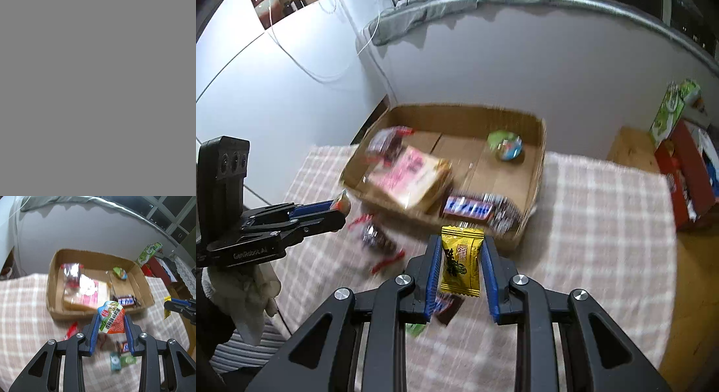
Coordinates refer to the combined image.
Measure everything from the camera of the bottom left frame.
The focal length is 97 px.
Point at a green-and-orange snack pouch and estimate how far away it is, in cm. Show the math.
Position in the image: (111, 320)
Edge pixels: (100, 317), (123, 317)
Apparent span = 123 - 100 = 23 px
True span ≈ 2.9 cm
Depth = focal length · true span / apparent span = 97 · 2.9 / 23 = 12.2 cm
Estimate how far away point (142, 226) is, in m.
0.591
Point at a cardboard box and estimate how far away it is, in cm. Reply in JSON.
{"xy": [145, 288], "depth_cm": 28.1}
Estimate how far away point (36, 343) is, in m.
0.128
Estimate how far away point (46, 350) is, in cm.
5.2
